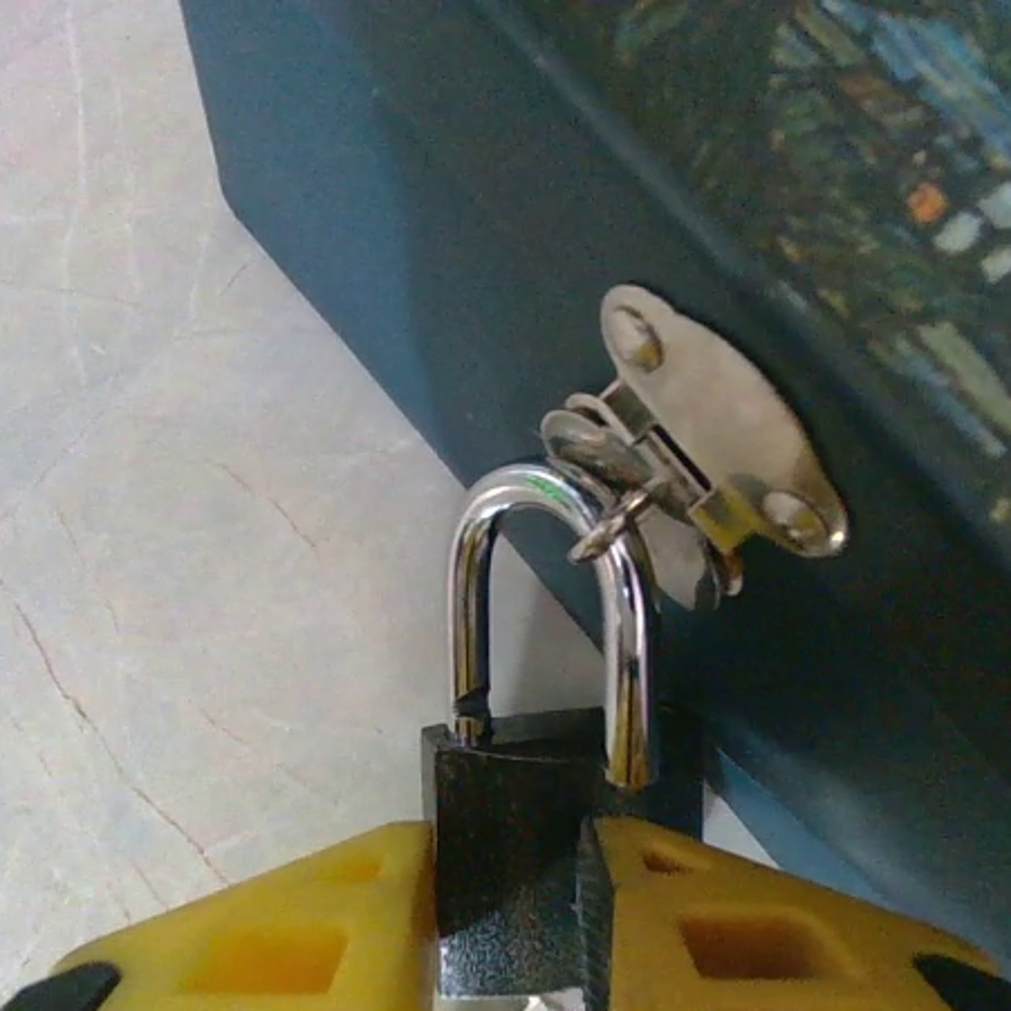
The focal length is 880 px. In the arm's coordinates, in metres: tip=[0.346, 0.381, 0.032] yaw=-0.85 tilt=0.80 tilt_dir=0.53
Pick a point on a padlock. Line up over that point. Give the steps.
Padlock: pixel (503, 814)
Where the gripper would land: (512, 873)
Offset right in the picture ≈ -0.002 m
Offset up in the picture ≈ 0.006 m
Picture right, in the arm's axes = (cos(yaw), sin(yaw)) = (cos(-0.85), sin(-0.85)) = (0.660, -0.751)
Picture up, in the arm's axes = (-sin(yaw), cos(yaw)) = (0.751, 0.660)
Move = offset right × picture right + offset up × picture up = -0.002 × (0.660, -0.751) + 0.006 × (0.751, 0.660) = (0.003, 0.005) m
Goal = tip + move = (0.346, 0.381) + (0.003, 0.005) = (0.349, 0.386) m
Distance to move = √(0.003² + 0.005²) = 0.006 m
Lined up before the move (within 0.02 m)? 0.006 < 0.02, so yes
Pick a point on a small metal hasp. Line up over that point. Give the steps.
Small metal hasp: pixel (722, 429)
Where the gripper would land: (512, 873)
Offset right in the picture ≈ 0.005 m
Offset up in the picture ≈ 0.028 m
Picture right, in the arm's axes = (cos(yaw), sin(yaw)) = (cos(-0.85), sin(-0.85)) = (0.660, -0.751)
Picture up, in the arm's axes = (-sin(yaw), cos(yaw)) = (0.751, 0.660)
Move = offset right × picture right + offset up × picture up = 0.005 × (0.660, -0.751) + 0.028 × (0.751, 0.660) = (0.024, 0.015) m
Goal = tip + move = (0.346, 0.381) + (0.024, 0.015) = (0.370, 0.396) m
Distance to move = √(0.024² + 0.015²) = 0.028 m
Lined up before the move (within 0.02 m)? 0.028 ≥ 0.02, so no
